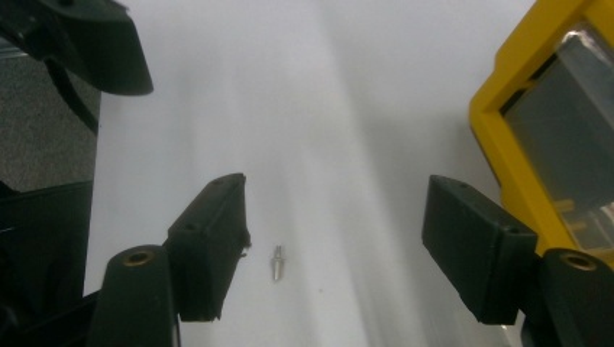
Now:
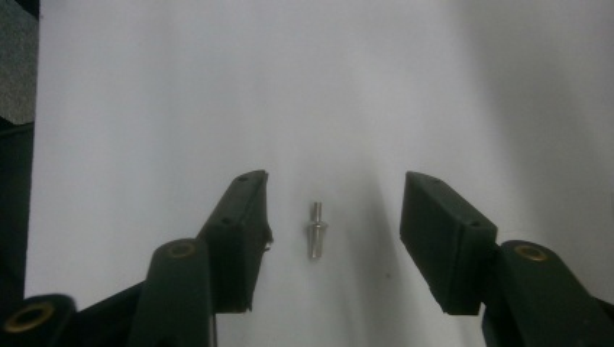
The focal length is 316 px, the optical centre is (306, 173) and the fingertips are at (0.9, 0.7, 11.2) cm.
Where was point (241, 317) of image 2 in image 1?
[208, 326]
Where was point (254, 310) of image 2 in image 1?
[222, 318]
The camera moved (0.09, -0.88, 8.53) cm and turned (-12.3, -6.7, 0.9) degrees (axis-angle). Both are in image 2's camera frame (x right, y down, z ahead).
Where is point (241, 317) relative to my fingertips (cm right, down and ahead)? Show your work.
Match in image 1: (208, 326)
Lens distortion: small
Without the rotation = (208, 326) rotated by (12.3, 6.7, -0.9) degrees = (255, 247)
Disparity in y = 247 − 317 = -70 px
Pixels from centre = 247 − 173 = 74 px
Depth = (focal length × move down − pixels from centre × move ahead) ÷ disparity = (316 × (-0.88) − 74 × 8.53) ÷ (-70) = (-278.08 − 631.22) ÷ (-70) = -909.3 ÷ (-70) = 13.0 cm
Right of the camera = (x − centre x) × depth ÷ focal length = (241 − 306) × 13.0 ÷ 316 = -2.7 cm
Down from the camera = (y − centre y) × depth ÷ focal length = (317 − 173) × 13.0 ÷ 316 = 5.9 cm
Offset = (right, down, depth) − fingertips = (-2.7, 5.9, 13.0) − (0.9, 0.7, 11.2) = (-3.6, 5.2, 1.8) cm
Between the fingers? no
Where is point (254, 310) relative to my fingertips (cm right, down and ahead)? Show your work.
Match in image 1: (222, 318)
Lens distortion: small
Without the rotation = (222, 318) rotated by (12.3, 6.7, -0.9) degrees = (267, 241)
Disparity in y = 241 − 310 = -69 px
Pixels from centre = 241 − 173 = 68 px
Depth = (focal length × move down − pixels from centre × move ahead) ÷ disparity = (316 × (-0.88) − 68 × 8.53) ÷ (-69) = (-278.08 − 580.04) ÷ (-69) = -858.12 ÷ (-69) = 12.4 cm
Right of the camera = (x − centre x) × depth ÷ focal length = (254 − 306) × 12.4 ÷ 316 = -2.0 cm
Down from the camera = (y − centre y) × depth ÷ focal length = (310 − 173) × 12.4 ÷ 316 = 5.4 cm
Offset = (right, down, depth) − fingertips = (-2.0, 5.4, 12.4) − (0.9, 0.7, 11.2) = (-2.9, 4.7, 1.2) cm
Between the fingers? no
